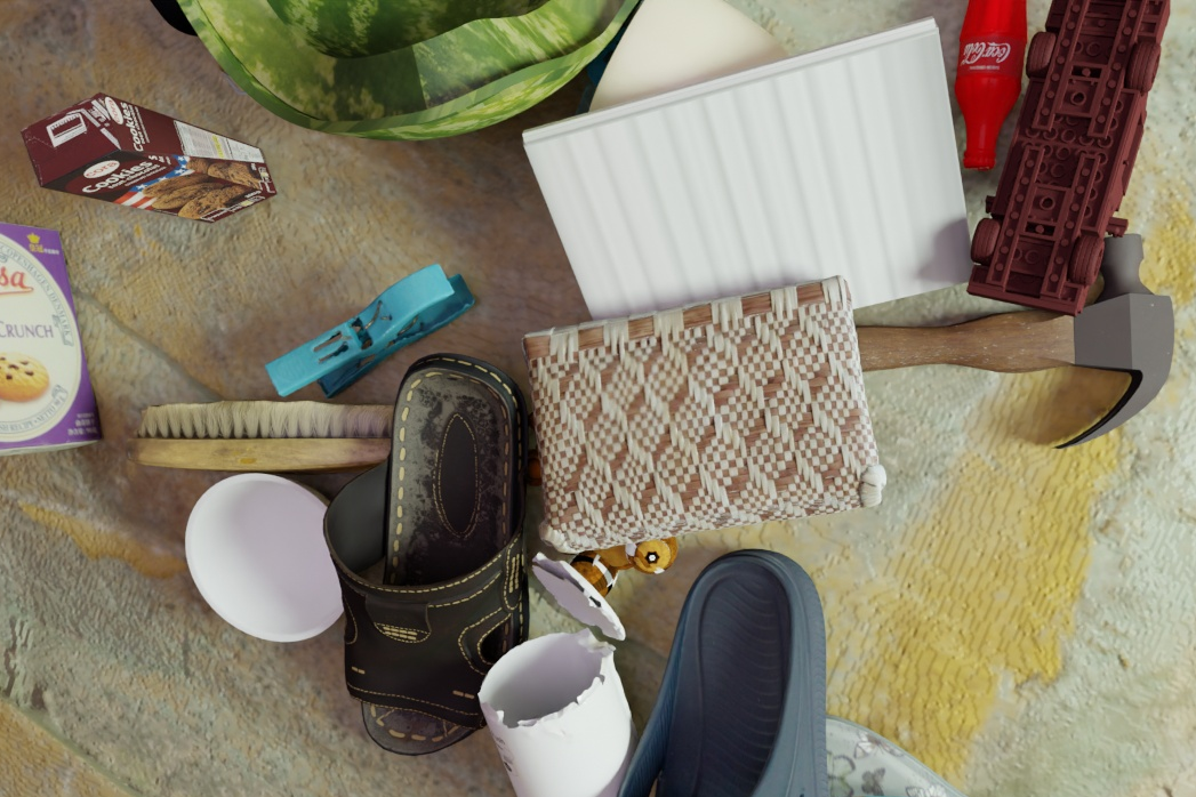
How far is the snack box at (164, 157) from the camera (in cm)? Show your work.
Edge pixels: (22, 130), (274, 185)
True size: about 15.0 cm
Size in the image = sqrt((274 - 22)^2 + (185 - 130)^2) = 258 px
Focal length: about 1050 px
Depth = focal length * true size / size in the image = 1050 * 15.0 / 258 = 61.0 cm
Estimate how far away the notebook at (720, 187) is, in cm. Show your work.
Edge pixels: (563, 249), (955, 141)
True size: about 21.3 cm
Size in the image = sqrt((955 - 563)^2 + (249 - 141)^2) = 407 px
Depth = focal length * true size / size in the image = 1050 * 21.3 / 407 = 55.0 cm
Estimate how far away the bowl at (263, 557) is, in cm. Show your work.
Edge pixels: (263, 473), (263, 640)
True size: about 10.5 cm
Size in the image = 640 - 473 = 167 px
Depth = focal length * true size / size in the image = 1050 * 10.5 / 167 = 66.0 cm
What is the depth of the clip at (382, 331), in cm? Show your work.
Edge pixels: (276, 393), (461, 276)
True size: about 13.6 cm
Size in the image = sqrt((461 - 276)^2 + (393 - 276)^2) = 219 px
Depth = focal length * true size / size in the image = 1050 * 13.6 / 219 = 65.2 cm
